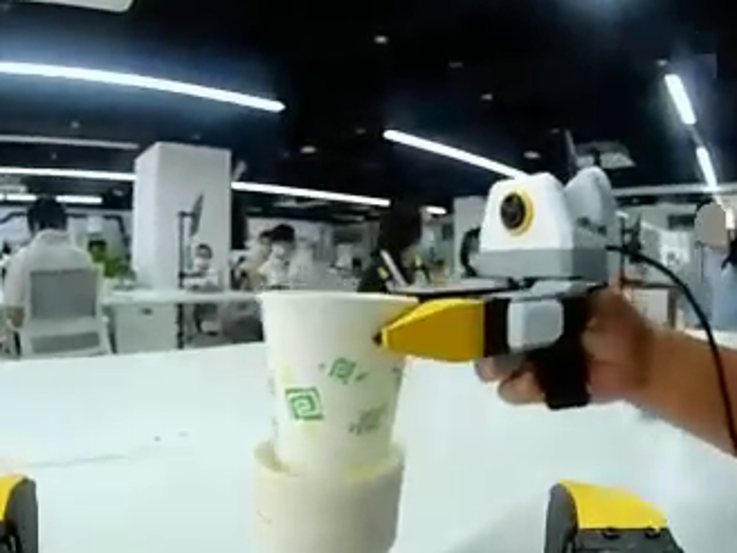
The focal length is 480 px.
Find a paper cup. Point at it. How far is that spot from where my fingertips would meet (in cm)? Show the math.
Where the fingertips would meet: at (291, 456), depth ≈ 12.4 cm
Paper cup: at (335, 383), depth ≈ 18.8 cm
Forward = object depth - fingertip depth = 18.8 - 12.4 = 6.4 cm
Right of the fingertips ≈ 1.7 cm
Down from the fingertips ≈ -0.6 cm
Distance = √(forward² + right² + down²) = √(6.4² + 1.7² + (-0.6)²) = 6.6 cm
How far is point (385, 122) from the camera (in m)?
4.907
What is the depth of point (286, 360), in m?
0.195
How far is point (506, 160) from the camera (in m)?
5.597
